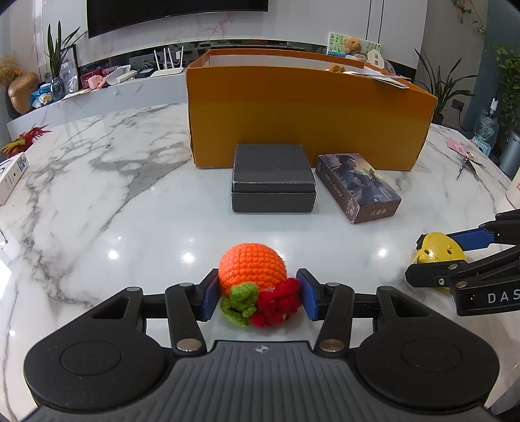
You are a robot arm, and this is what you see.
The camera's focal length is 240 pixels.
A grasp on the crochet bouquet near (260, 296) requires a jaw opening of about 4.1 cm.
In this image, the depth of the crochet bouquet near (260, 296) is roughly 11.9 cm.
